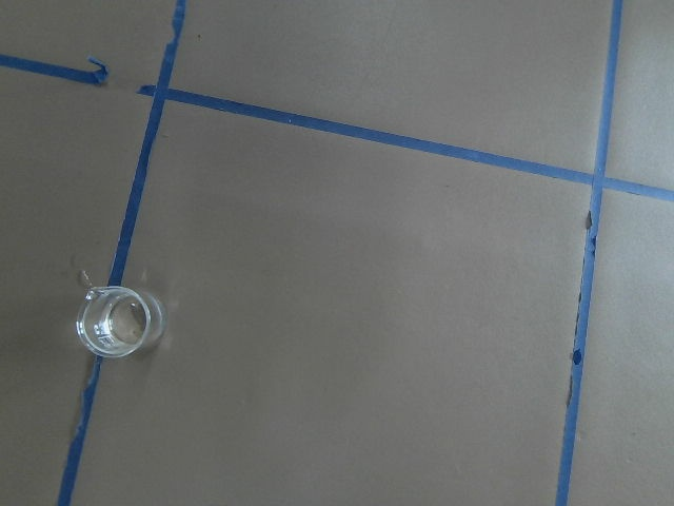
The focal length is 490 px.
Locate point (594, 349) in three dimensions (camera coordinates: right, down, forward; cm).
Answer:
(22.8, 8.7, 43.3)

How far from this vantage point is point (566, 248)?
1.446 feet

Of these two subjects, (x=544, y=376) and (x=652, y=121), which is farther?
(x=652, y=121)

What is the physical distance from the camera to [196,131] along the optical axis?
420 mm

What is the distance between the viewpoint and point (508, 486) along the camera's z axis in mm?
413

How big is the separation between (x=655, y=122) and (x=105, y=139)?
1.648 feet

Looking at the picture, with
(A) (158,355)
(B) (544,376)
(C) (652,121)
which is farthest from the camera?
(C) (652,121)

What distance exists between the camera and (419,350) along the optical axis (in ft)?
1.37

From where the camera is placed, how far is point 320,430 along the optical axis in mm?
404

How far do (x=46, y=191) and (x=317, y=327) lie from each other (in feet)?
0.83

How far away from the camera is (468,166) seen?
1.444 ft

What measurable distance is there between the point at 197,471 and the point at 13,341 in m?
0.18

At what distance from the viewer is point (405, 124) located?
43.9 cm

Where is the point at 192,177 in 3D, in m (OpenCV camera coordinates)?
(-0.125, -0.063, 0.416)

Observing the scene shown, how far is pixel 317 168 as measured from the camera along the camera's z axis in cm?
42.7

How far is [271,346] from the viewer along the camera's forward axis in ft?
1.34

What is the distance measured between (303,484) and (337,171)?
264 millimetres

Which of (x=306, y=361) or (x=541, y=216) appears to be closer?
(x=306, y=361)

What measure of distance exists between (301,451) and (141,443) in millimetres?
128

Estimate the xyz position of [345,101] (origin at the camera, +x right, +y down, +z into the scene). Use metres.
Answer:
(0.007, -0.134, 0.436)

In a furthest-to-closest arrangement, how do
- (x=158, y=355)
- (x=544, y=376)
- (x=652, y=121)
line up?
(x=652, y=121) > (x=544, y=376) > (x=158, y=355)

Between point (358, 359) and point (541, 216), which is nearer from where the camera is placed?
point (358, 359)

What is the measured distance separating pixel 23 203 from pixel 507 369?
0.43m
